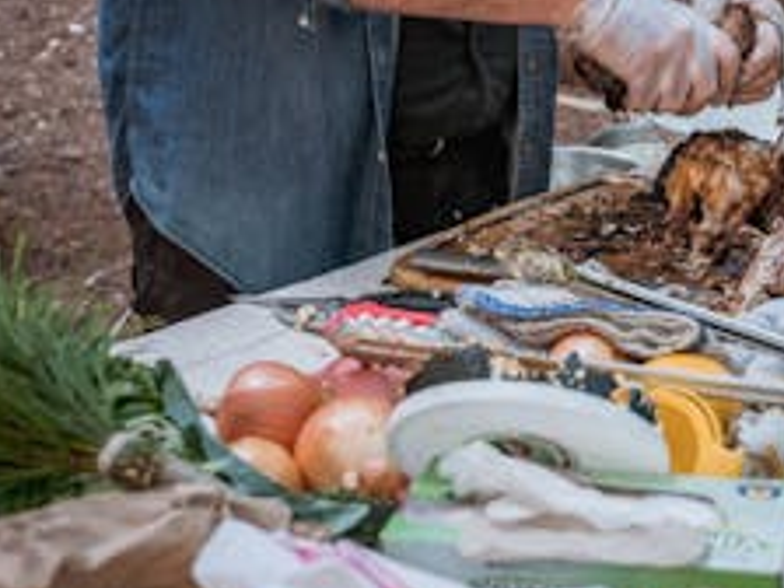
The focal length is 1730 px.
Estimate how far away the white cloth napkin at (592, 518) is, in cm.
146.9
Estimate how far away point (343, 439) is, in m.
1.67
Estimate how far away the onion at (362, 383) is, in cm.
183.9
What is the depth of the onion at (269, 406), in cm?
175.7
